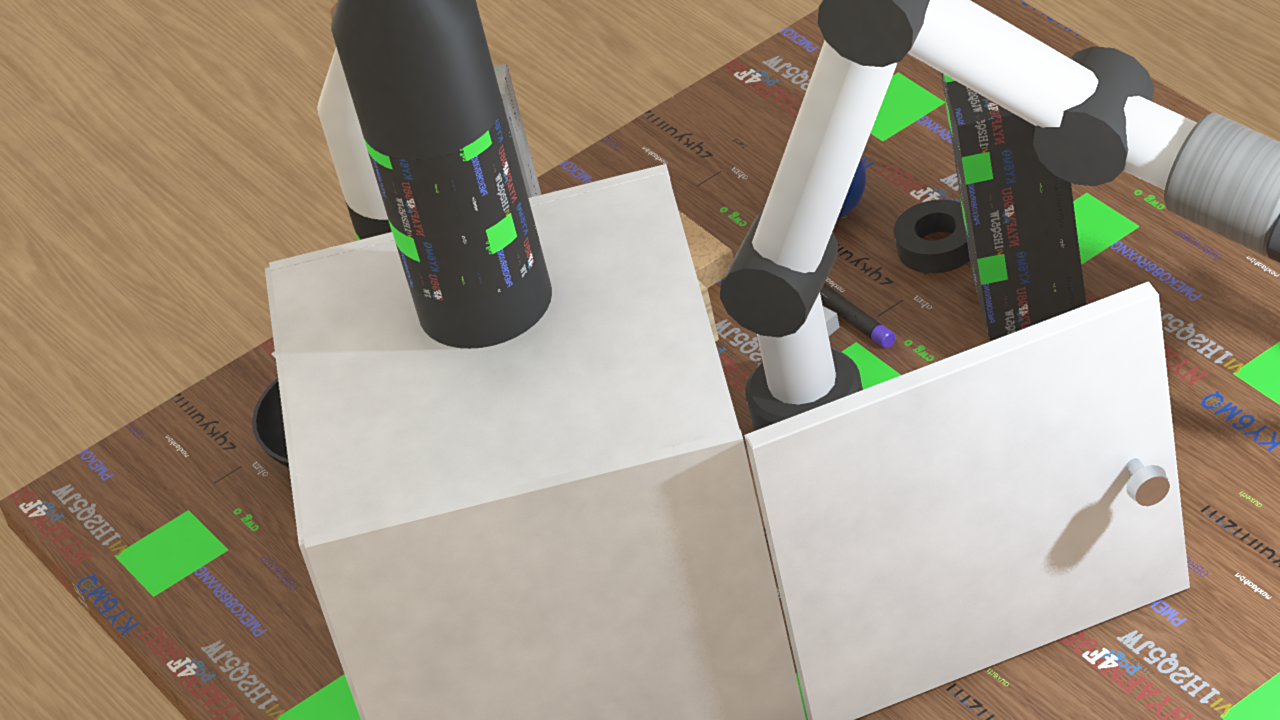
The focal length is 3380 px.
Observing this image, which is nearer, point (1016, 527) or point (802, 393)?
point (1016, 527)

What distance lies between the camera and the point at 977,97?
2334 mm

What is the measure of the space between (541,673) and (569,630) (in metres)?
0.04

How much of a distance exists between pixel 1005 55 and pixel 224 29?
2.10 meters

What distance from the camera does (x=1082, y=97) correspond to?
2.19m

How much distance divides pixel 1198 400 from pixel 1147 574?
7.84 inches

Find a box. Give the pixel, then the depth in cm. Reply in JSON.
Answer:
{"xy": [1012, 216], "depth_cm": 237.2}

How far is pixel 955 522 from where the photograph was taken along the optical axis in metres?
2.12

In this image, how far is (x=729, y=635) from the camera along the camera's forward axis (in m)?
2.14

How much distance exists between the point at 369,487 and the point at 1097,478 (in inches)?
18.15

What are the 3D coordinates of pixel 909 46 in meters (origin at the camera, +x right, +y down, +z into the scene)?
(0.167, -0.195, 2.101)

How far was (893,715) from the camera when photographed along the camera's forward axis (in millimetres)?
2199

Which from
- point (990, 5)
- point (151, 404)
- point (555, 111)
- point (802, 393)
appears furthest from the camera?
point (555, 111)

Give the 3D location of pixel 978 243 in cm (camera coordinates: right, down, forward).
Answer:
(23.9, -8.2, 238.5)

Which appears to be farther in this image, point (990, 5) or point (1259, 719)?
point (990, 5)

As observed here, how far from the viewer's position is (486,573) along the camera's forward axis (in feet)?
6.78

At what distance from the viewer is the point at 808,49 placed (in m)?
2.74

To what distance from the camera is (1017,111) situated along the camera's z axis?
86.01 inches
